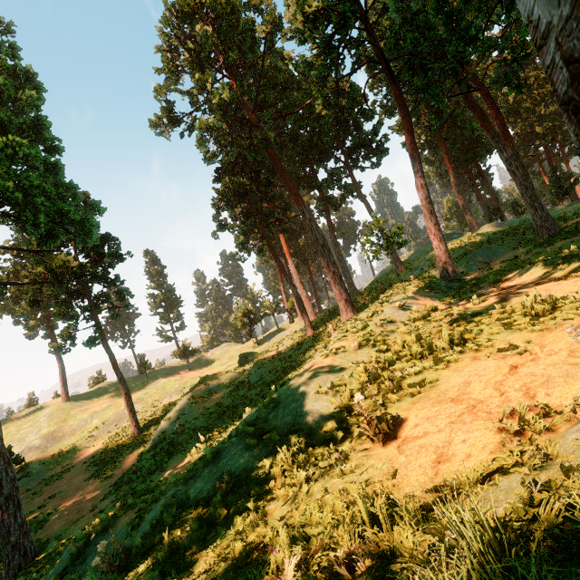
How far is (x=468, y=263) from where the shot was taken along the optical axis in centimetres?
2331

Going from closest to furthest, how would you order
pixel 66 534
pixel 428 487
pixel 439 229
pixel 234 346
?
pixel 428 487
pixel 66 534
pixel 439 229
pixel 234 346

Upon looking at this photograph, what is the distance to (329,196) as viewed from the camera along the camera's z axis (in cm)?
3716

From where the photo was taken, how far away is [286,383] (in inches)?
321

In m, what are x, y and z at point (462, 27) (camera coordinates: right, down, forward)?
(8.72, -13.25, 14.64)

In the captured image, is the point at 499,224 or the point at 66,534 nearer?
the point at 66,534

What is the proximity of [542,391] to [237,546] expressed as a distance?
443 cm

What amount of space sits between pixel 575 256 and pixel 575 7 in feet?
39.6

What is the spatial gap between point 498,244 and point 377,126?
1874 centimetres

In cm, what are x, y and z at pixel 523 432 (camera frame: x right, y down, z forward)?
(256, 157, 319)

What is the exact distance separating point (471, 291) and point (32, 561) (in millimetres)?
20511

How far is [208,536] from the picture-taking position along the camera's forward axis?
462 centimetres

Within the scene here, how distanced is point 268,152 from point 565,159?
53.1 metres

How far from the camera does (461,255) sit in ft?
83.7

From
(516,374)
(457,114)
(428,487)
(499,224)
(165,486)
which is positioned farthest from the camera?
(457,114)

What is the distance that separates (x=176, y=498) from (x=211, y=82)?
25.0 meters

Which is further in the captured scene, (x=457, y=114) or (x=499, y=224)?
(x=457, y=114)

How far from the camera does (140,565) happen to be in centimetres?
521

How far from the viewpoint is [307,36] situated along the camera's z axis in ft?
54.0

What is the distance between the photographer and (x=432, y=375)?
19.5 feet

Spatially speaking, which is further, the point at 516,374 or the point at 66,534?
the point at 66,534

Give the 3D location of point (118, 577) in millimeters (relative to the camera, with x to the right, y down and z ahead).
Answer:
(-3072, 5147, 5188)

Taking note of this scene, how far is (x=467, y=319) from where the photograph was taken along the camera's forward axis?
812 cm
